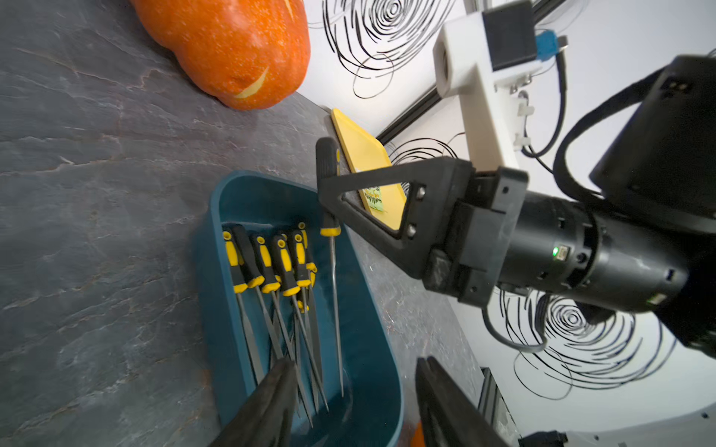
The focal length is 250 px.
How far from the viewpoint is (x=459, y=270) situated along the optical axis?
12.7 centimetres

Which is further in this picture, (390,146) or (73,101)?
(390,146)

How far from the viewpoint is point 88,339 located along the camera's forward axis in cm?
15.0

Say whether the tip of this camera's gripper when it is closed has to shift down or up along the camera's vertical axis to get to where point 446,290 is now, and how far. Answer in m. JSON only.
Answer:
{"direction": "up", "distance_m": 0.019}

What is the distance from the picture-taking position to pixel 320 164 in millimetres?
168

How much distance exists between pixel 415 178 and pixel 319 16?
497 millimetres

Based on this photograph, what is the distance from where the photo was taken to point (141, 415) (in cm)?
15.2

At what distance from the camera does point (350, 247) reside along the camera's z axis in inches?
11.95

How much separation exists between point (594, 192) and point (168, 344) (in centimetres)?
29.3

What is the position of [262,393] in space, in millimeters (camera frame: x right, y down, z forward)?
(-27, 46, 73)

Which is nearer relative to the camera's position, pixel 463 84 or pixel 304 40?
pixel 463 84

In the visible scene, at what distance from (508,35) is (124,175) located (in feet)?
0.94

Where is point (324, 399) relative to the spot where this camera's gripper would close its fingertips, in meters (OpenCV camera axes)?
(-0.030, 0.110, 0.152)

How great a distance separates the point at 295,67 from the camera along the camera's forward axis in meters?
0.32

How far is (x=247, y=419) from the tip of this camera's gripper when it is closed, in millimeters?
42

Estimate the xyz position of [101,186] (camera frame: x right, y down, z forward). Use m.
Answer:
(-0.192, -0.029, 0.189)

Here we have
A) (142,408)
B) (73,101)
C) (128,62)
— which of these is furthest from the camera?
(128,62)

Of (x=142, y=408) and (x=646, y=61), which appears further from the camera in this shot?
(x=646, y=61)

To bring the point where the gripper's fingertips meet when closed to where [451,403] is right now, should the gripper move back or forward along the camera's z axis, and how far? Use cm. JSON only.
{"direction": "back", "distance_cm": 2.7}

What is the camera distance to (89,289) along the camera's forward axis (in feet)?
0.52

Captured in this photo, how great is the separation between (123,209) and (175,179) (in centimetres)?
5.3

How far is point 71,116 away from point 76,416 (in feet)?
0.66

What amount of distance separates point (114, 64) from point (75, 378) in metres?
0.26

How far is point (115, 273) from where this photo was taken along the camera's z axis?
172mm

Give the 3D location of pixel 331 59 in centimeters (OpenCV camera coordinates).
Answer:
(-5.3, -35.0, 55.7)

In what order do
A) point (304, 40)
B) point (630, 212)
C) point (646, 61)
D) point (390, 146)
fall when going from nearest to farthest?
point (630, 212) → point (304, 40) → point (646, 61) → point (390, 146)

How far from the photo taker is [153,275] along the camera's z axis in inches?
7.46
